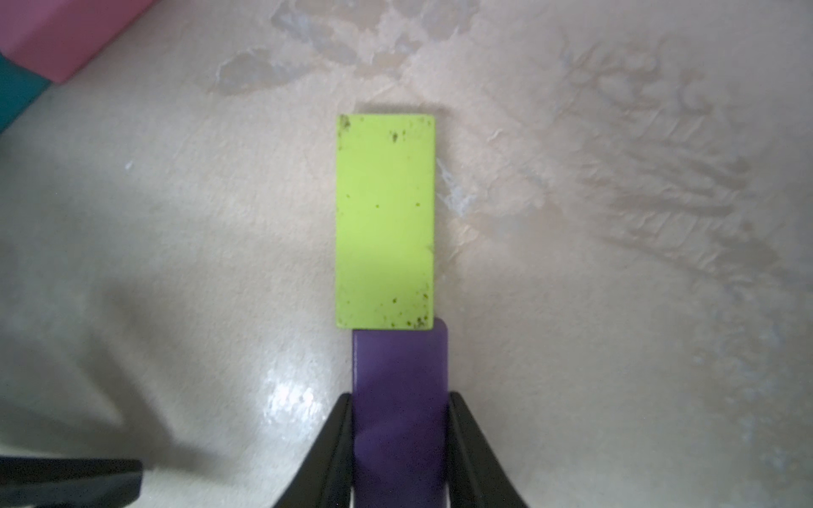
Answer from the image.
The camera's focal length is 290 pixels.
how far is the hand from the lime green block seen at (x=384, y=221) at the finger tips
(in cm) 6.0 cm
Is the robot's tool lined up with the purple block seen at (x=400, y=365), allowing 3 cm of error? Answer yes or no. Yes
how far should the hand go to the side and up or down to be in front of the pink block seen at (x=67, y=35)
(in cm) 11.0 cm to the left, 10.5 cm up
